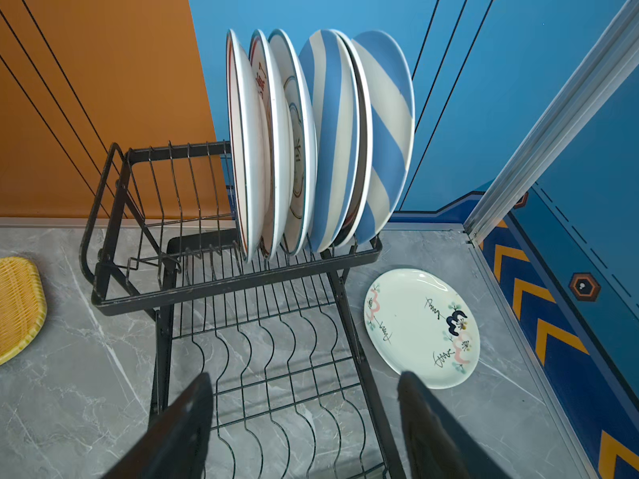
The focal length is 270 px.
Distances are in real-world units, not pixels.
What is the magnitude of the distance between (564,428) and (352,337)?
0.345m

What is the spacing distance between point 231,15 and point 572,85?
530mm

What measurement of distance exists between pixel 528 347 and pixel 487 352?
0.288ft

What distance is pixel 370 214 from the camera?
0.247 metres

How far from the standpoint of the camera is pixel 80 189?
0.526 metres

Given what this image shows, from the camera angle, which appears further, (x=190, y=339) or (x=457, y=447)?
(x=190, y=339)

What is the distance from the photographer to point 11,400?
14.28 inches

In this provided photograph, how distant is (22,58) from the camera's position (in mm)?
351

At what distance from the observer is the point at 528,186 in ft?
1.820

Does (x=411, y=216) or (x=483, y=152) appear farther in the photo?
(x=411, y=216)

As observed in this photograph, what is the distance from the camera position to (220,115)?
17.35 inches

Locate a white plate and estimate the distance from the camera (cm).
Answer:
(421, 327), 49.2 cm

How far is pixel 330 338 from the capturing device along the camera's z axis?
0.469 metres

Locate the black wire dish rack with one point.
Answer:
[222, 288]

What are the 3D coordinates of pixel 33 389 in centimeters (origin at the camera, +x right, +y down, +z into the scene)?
(-41.5, 20.4, 37.3)

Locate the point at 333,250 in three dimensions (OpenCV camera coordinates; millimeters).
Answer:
(12, 10, 263)

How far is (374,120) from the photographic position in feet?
0.734

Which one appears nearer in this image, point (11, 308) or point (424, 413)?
point (424, 413)

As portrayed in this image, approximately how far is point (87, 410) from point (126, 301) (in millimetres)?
290
